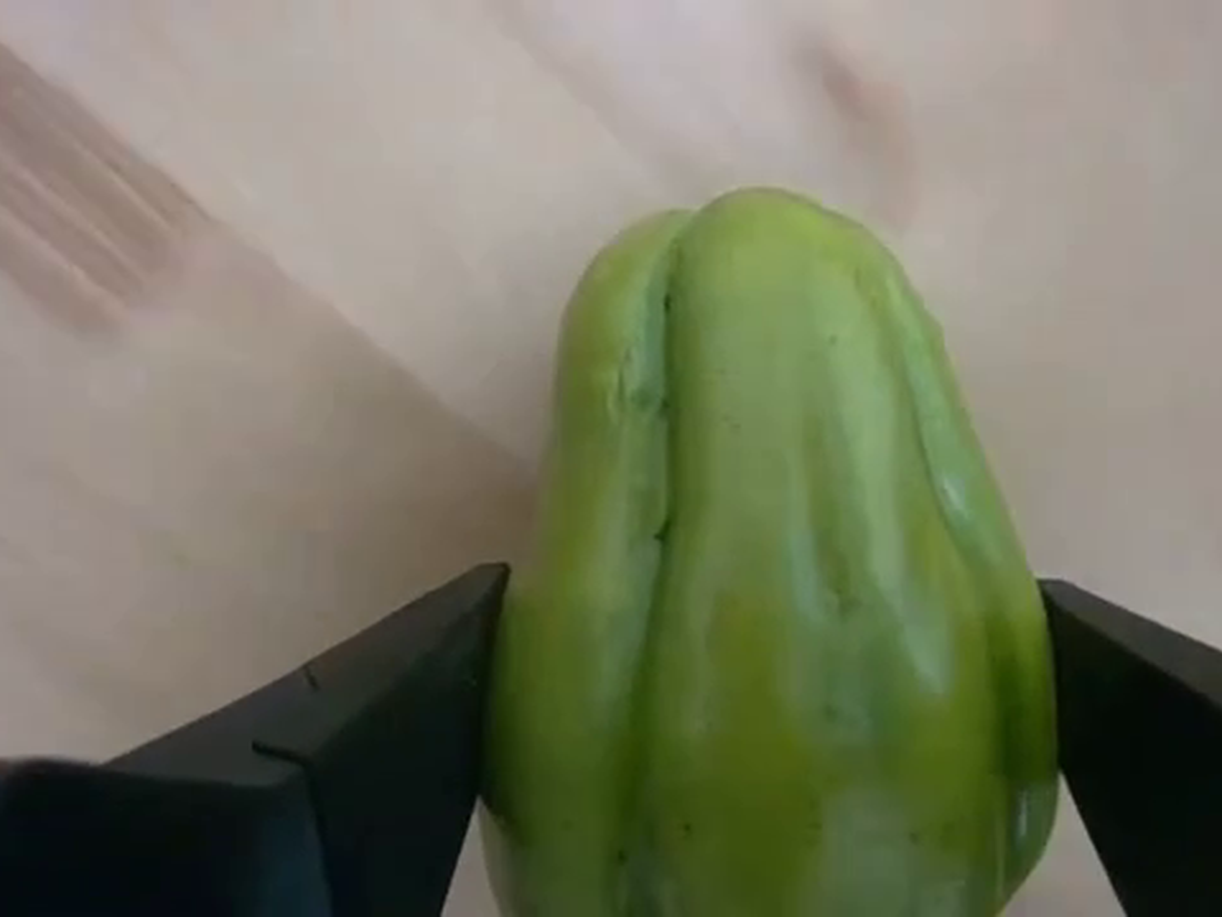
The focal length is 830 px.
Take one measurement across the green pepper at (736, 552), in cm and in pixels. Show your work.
Real span ≈ 5.4 cm
Edge pixels: (533, 552), (1022, 552)
Span in pixels = 1022 - 533 = 489 px
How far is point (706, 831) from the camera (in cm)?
7.8
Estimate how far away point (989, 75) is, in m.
0.118
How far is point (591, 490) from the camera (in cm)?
8.8
